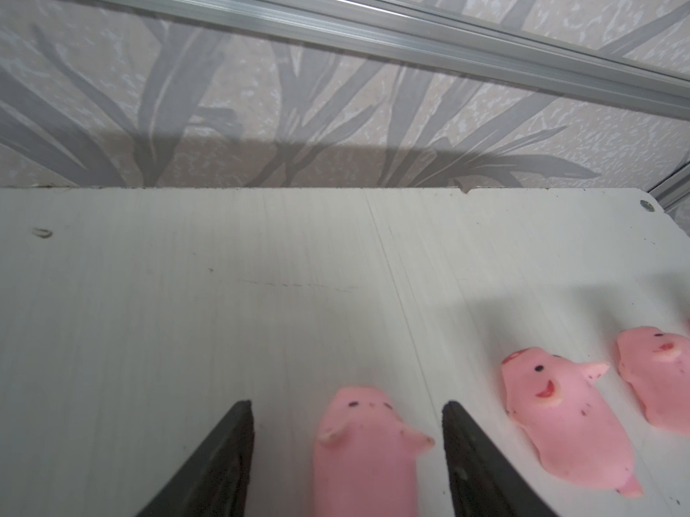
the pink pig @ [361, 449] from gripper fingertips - 0.013 m
